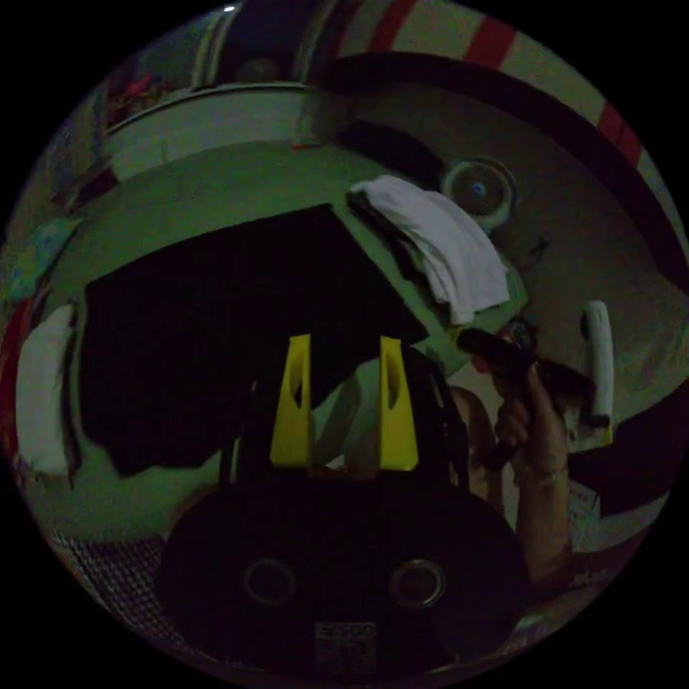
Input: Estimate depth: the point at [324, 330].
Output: The range from the camera to the point at [324, 330] is 298 mm.
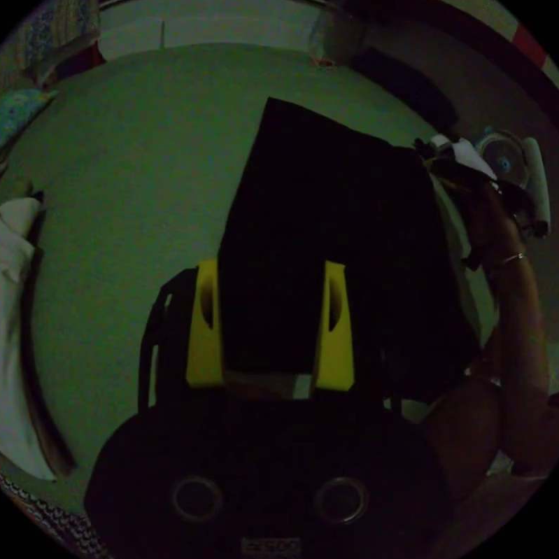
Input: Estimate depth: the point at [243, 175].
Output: The range from the camera to the point at [243, 175] is 237 mm.
